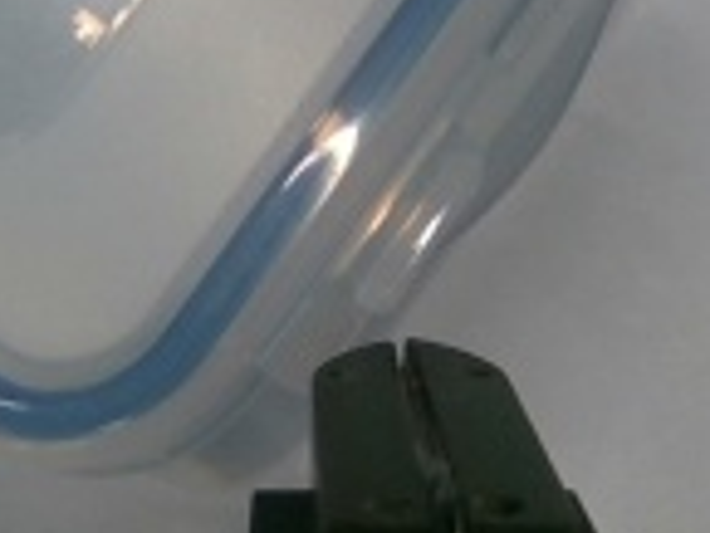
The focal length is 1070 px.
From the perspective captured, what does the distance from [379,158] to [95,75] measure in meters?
0.028

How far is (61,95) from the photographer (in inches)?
3.98

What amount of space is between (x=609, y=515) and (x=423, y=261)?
0.046 m

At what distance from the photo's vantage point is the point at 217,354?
9.3 centimetres

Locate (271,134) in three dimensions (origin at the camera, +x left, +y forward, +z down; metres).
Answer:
(0.008, 0.098, -0.012)

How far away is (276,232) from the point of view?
95 millimetres

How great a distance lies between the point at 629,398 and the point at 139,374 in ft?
0.282

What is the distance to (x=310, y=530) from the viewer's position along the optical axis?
3.47 inches

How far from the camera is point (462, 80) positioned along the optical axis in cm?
10.1

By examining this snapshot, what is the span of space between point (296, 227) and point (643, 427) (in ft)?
0.258

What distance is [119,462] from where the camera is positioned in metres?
0.095

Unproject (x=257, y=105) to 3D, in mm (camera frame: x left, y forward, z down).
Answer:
(9, 99, -14)

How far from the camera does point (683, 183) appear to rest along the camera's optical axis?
165 mm

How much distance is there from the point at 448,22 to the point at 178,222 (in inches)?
1.20

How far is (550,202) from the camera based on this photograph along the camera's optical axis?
166 mm

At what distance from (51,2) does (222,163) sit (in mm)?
25

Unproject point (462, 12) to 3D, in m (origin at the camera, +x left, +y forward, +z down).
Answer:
(-0.010, 0.100, -0.023)

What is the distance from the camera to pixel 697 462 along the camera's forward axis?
15.0cm
